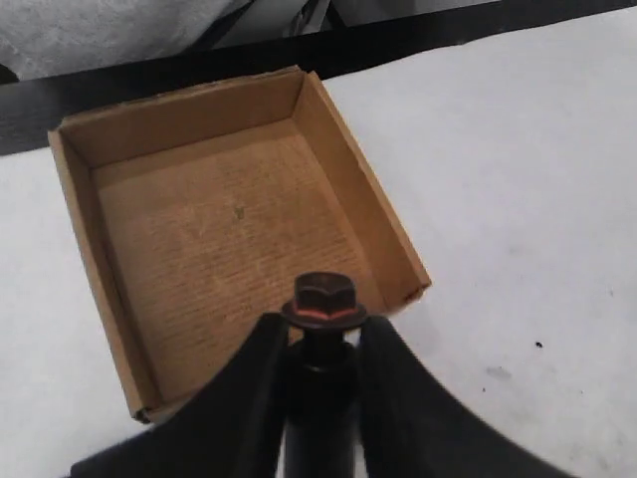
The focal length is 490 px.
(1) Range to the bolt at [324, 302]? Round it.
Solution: approximately 11 centimeters
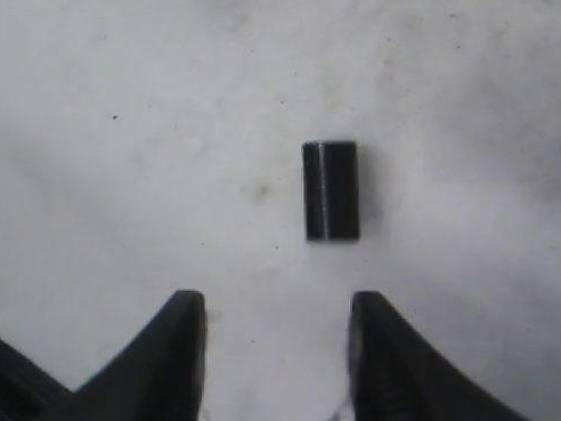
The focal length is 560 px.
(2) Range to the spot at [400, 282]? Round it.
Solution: approximately 20 centimeters
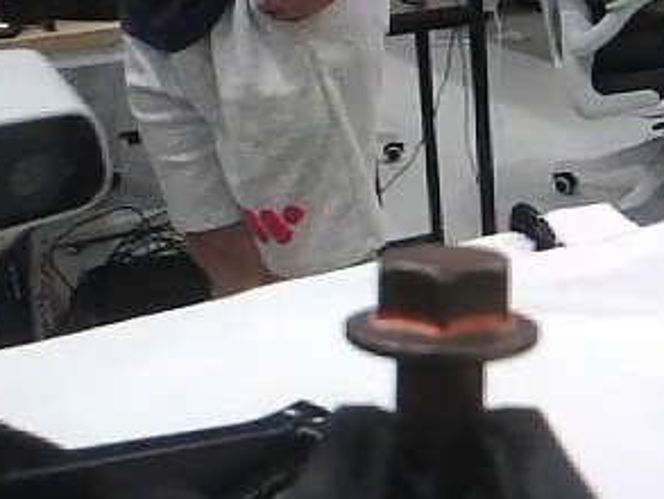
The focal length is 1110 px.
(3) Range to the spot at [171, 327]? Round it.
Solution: approximately 73 centimeters
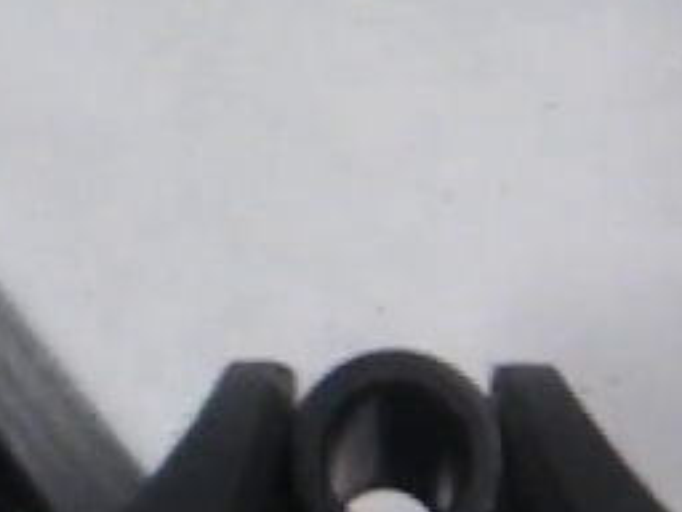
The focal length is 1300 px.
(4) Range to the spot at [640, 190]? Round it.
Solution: approximately 19 centimeters
